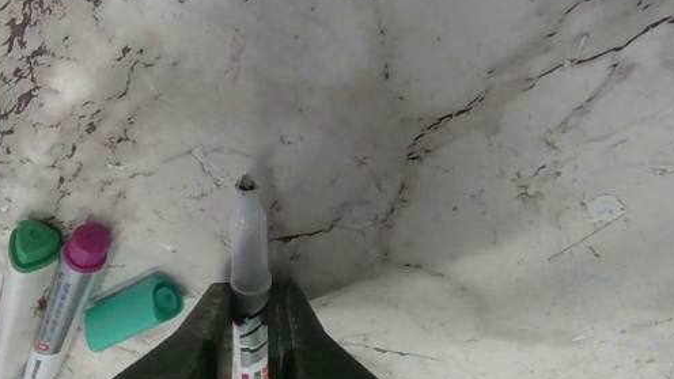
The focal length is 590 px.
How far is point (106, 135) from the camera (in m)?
0.125
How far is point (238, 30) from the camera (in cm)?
10.3
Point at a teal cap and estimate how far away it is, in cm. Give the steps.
Pixel: (144, 304)
Edge pixels: (121, 289), (141, 332)
Size in the image = √((141 - 121)² + (332 - 289)²) = 47 px
Physical size ≈ 1.3 cm
Depth = focal length · physical size / size in the image = 590 · 1.3 / 47 = 16.3 cm
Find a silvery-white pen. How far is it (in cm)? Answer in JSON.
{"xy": [247, 220], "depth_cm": 13.0}
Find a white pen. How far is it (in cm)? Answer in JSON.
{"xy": [84, 250], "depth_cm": 14.1}
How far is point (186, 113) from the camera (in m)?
0.118
